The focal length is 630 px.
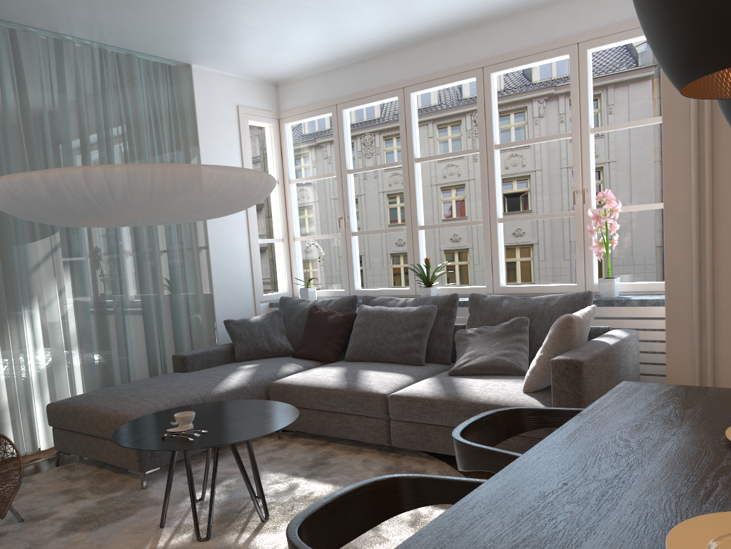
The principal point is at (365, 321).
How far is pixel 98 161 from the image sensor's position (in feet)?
14.5

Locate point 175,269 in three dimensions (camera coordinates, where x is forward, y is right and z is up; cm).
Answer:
(495, -149, 41)

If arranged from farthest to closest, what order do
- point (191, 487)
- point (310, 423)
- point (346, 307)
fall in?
point (346, 307)
point (310, 423)
point (191, 487)

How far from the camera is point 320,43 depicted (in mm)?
4758

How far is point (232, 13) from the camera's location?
4.07m

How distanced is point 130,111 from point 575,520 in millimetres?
4460

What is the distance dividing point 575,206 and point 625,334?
3.82 ft

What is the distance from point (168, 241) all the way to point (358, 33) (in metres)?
2.11

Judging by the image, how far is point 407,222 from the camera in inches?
202

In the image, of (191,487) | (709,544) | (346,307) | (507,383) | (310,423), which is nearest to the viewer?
(709,544)

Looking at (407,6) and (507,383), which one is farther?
(407,6)

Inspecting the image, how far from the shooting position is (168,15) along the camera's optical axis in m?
4.03

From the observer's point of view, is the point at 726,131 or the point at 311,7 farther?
the point at 311,7

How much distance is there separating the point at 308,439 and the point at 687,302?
238 cm

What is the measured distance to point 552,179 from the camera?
57795mm

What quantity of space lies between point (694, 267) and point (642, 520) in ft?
7.33

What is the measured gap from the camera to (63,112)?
13.9ft

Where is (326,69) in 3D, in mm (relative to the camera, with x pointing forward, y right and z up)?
(5415, -334, 2162)

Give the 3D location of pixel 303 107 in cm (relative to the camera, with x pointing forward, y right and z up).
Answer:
(562, -55, 191)

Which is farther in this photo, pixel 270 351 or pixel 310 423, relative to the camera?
pixel 270 351

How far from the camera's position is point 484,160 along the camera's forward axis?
4658mm

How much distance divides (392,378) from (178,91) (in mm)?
2911

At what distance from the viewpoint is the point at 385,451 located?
380 centimetres
